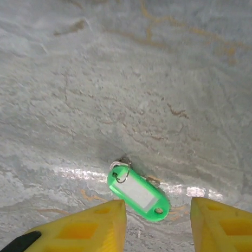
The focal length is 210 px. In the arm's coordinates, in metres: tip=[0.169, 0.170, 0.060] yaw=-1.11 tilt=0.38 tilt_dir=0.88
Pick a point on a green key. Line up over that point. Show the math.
Green key: pixel (138, 196)
Going straight down, the gripper lands at: (169, 174)
Gap right in the picture ≈ -0.021 m
Gap up in the picture ≈ -0.015 m
Picture right, in the arm's axes = (cos(yaw), sin(yaw)) = (cos(-1.11), sin(-1.11)) = (0.445, -0.896)
Picture up, in the arm's axes = (-sin(yaw), cos(yaw)) = (0.896, 0.445)
Move = gap right · picture right + gap up · picture up = -0.021 · (0.445, -0.896) + (-0.015) · (0.896, 0.445) = (-0.023, 0.012) m
Goal = tip + move = (0.169, 0.170) + (-0.023, 0.012) = (0.146, 0.182) m
Length of the move = √((-0.023)² + 0.012²) = 0.026 m
Lined up before the move (within 0.02 m)? 0.026 ≥ 0.02, so no
